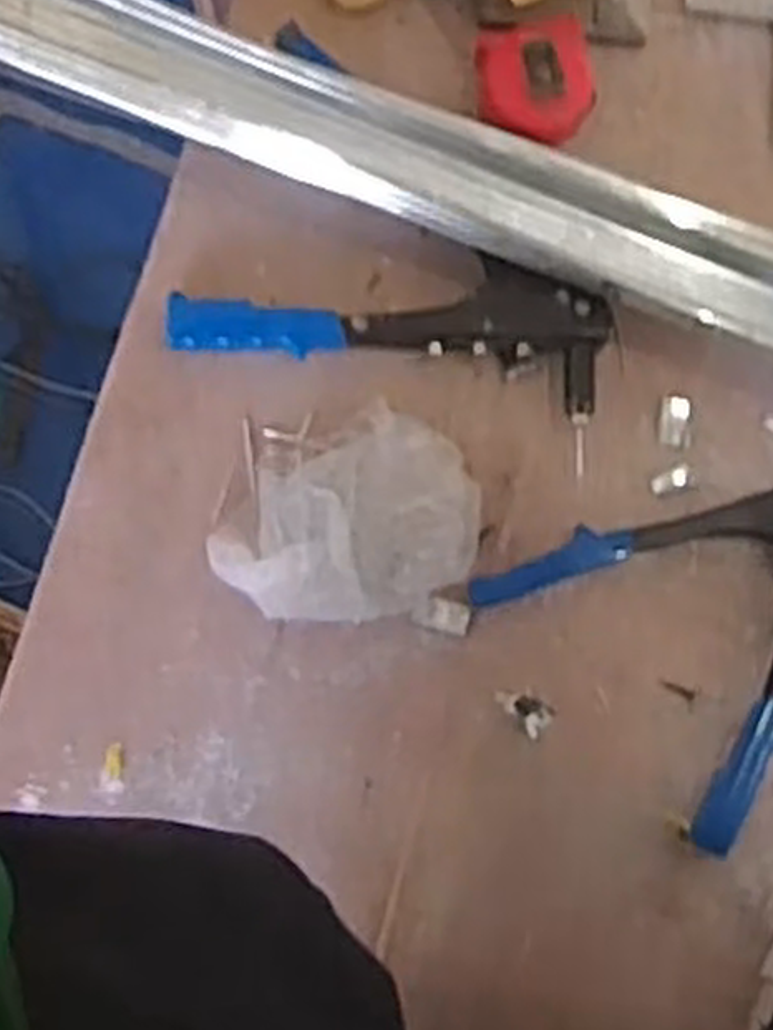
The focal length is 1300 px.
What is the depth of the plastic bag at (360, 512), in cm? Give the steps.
Opposite edges: (210, 531), (481, 531)
True size ≈ 15.0 cm
Size in pixels = 481 - 210 = 271 px
Distance from the camera = focal length × true size / size in pixels = 1300 × 15.0 / 271 = 72.0 cm
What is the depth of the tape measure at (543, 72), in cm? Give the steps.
Opposite edges: (555, 15), (555, 147)
True size ≈ 7.7 cm
Size in pixels = 147 - 15 = 132 px
Distance from the camera = focal length × true size / size in pixels = 1300 × 7.7 / 132 = 75.8 cm
